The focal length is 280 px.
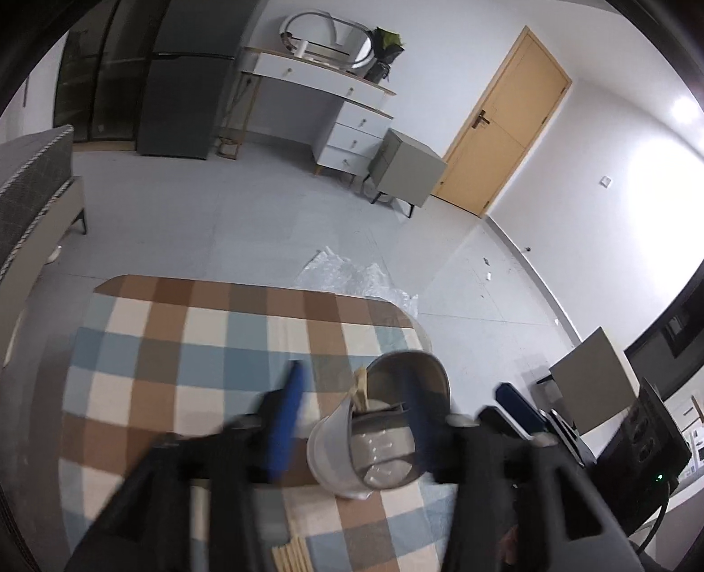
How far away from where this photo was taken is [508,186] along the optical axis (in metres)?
2.583

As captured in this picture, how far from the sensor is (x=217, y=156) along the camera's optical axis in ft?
4.659

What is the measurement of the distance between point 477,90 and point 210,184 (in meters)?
2.171

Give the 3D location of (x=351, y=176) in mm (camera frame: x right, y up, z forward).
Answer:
(-2, 816, 1949)

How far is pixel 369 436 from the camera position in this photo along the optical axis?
0.777ft

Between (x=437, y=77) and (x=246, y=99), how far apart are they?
4.659 feet

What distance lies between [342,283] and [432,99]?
1767 mm

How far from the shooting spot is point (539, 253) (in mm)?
2249

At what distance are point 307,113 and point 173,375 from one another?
2.016 m

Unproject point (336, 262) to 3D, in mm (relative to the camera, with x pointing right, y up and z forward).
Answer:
(-61, 94, 1122)

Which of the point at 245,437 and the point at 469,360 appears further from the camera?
the point at 469,360

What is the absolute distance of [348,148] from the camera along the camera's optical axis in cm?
158.6

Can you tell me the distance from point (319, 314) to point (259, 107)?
186.9 cm

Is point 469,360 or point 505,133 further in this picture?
point 505,133

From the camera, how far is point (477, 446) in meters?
0.069

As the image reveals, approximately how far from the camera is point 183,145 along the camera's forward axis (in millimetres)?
1216

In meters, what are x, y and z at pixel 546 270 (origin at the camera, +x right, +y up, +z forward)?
(1.858, 0.176, 2.168)

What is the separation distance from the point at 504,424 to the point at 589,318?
251.4cm

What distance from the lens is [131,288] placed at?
1.064 feet

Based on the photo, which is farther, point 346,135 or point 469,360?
point 346,135

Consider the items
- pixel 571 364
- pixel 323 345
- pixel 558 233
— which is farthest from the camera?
pixel 558 233

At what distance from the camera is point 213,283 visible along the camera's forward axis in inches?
15.81

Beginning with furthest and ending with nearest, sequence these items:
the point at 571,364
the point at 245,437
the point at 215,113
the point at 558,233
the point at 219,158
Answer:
1. the point at 558,233
2. the point at 219,158
3. the point at 215,113
4. the point at 571,364
5. the point at 245,437
